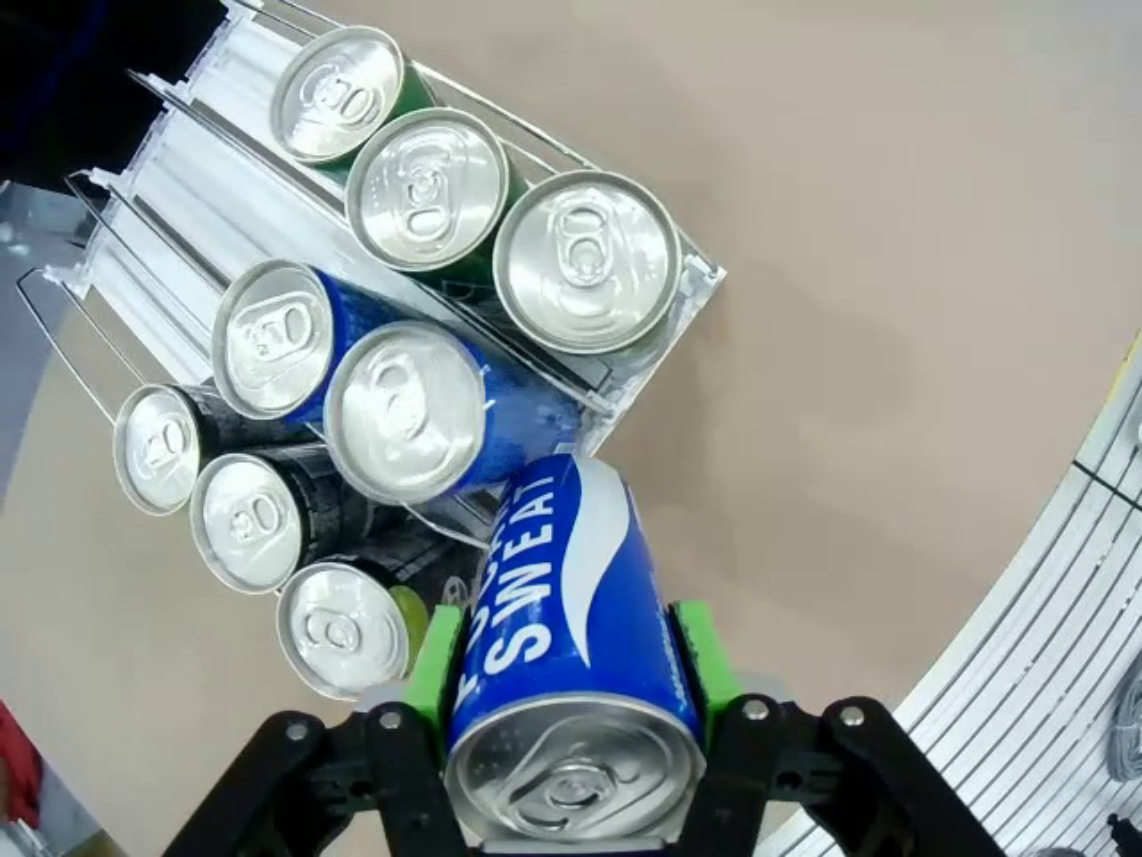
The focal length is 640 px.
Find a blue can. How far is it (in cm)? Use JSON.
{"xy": [562, 625], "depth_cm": 11.8}
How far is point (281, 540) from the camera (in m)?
0.210
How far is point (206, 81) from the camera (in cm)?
33.6
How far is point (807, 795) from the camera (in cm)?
9.8
